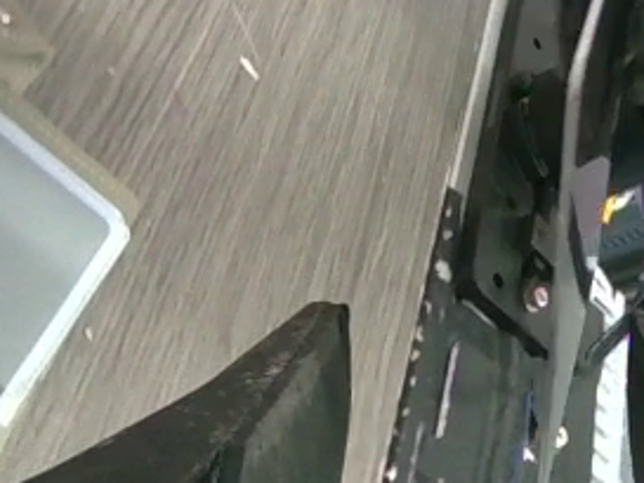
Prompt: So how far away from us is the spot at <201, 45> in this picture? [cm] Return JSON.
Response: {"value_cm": 32.5}

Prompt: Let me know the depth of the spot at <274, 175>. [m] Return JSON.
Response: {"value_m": 0.331}

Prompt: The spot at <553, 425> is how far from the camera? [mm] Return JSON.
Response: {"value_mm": 377}

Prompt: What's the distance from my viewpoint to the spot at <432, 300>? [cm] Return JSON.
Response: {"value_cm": 36.8}

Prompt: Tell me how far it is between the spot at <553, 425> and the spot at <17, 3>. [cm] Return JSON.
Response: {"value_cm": 23.1}

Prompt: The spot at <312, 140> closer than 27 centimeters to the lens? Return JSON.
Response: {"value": false}

